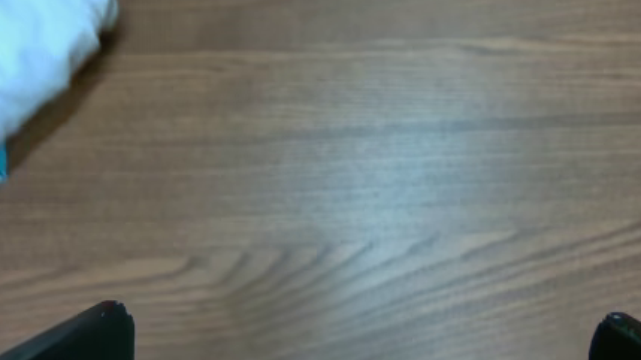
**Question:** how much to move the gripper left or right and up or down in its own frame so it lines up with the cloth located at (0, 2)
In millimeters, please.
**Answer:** Left by 224 mm / up by 28 mm

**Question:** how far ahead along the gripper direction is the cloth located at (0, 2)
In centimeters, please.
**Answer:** 23.5 cm

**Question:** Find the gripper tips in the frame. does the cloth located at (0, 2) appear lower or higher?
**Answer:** Higher

